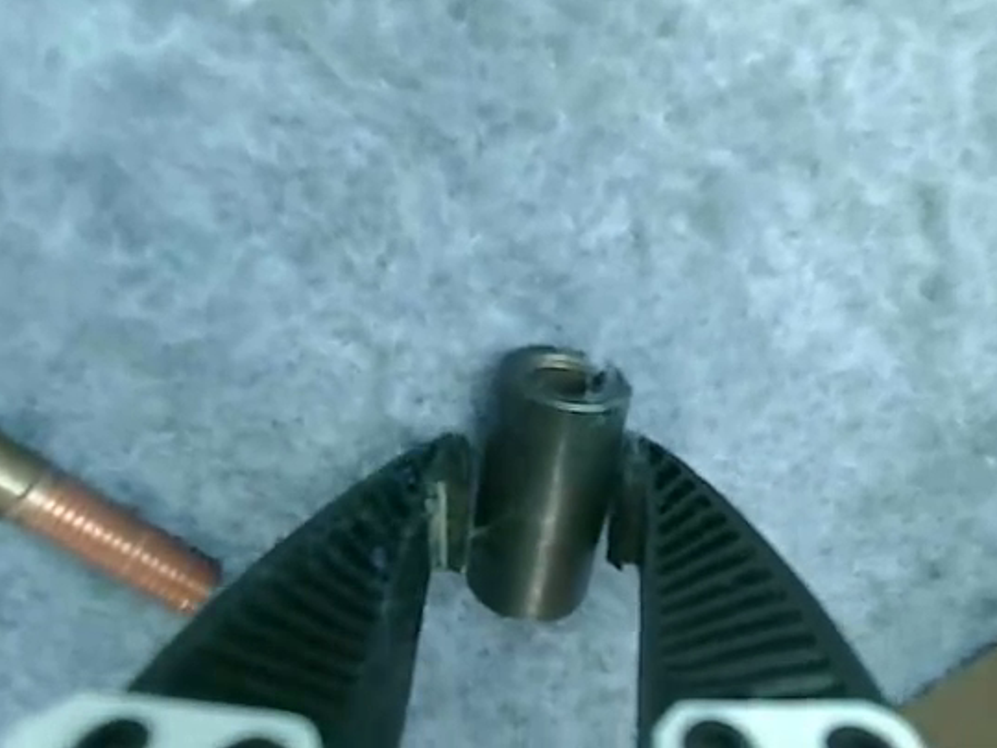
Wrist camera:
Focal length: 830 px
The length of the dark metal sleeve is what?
Best guess, 3.7 cm.
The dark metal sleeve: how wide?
My estimate is 1.9 cm.
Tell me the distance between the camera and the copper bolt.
The camera is 11.7 cm from the copper bolt.
